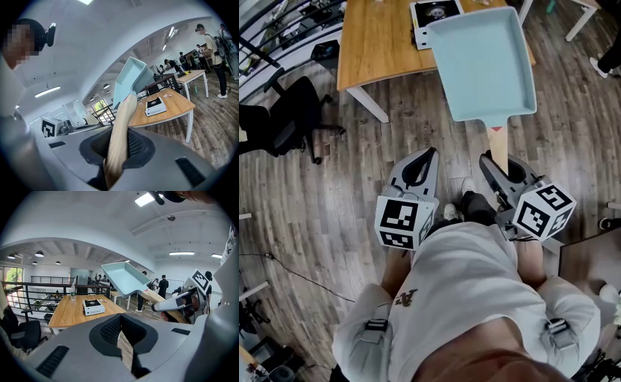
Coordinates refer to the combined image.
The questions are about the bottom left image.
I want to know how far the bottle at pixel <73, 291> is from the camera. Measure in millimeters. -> 850
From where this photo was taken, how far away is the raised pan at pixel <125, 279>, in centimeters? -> 28.2
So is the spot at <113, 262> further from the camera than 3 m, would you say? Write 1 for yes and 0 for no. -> 1
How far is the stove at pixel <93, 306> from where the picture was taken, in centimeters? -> 68.9
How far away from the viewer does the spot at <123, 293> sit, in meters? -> 0.180
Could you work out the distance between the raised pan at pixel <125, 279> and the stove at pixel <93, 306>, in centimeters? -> 64.2
